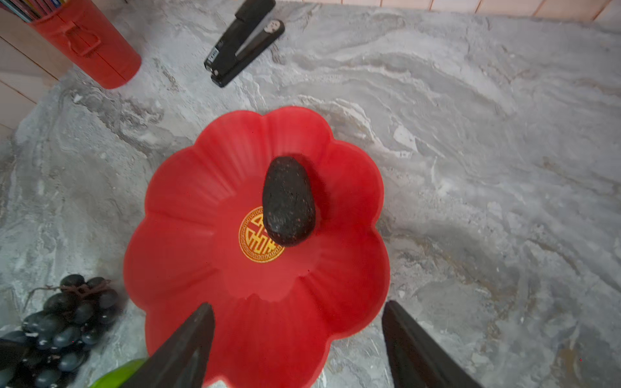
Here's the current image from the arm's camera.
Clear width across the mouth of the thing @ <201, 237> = 23.2 cm
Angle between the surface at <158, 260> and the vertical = 45°
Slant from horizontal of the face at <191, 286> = 45°
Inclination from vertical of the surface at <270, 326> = 49°
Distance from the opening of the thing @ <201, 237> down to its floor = 4.9 cm
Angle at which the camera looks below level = 67°
